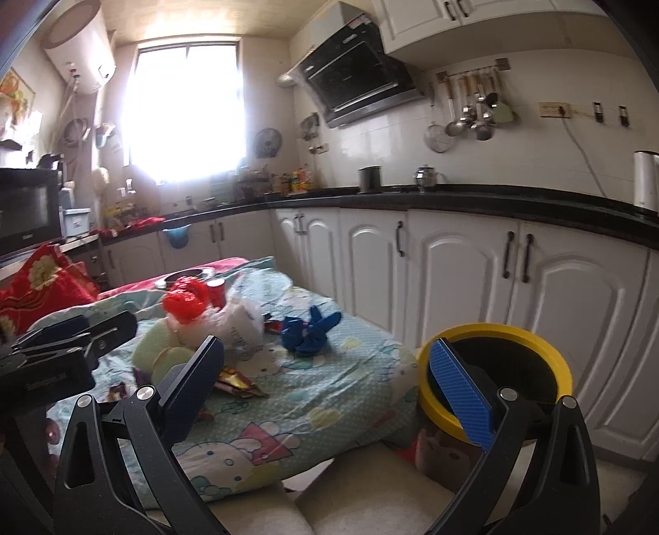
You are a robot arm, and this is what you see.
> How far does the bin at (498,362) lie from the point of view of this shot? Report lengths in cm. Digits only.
38.6
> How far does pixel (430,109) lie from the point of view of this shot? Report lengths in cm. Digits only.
110.6
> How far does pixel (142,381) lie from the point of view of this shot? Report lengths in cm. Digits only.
22.1
